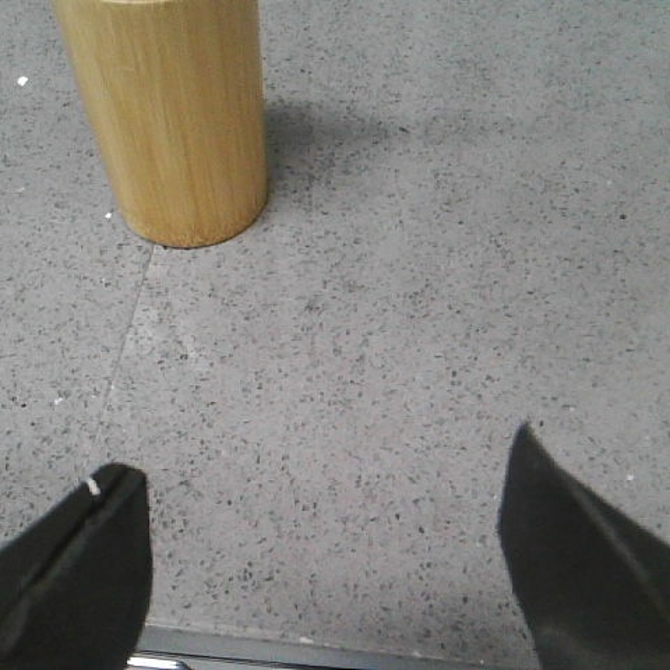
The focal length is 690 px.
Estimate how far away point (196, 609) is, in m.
0.252
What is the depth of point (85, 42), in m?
0.259
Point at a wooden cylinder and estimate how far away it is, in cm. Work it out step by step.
Position in the image: (162, 120)
Opposite edges: (90, 126), (264, 115)
Size in pixels = sqrt((264 - 90)^2 + (126 - 115)^2) = 174 px
True size: about 7.6 cm
Depth = focal length * true size / size in pixels = 690 * 7.6 / 174 = 30.1 cm
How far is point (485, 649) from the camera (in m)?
0.243
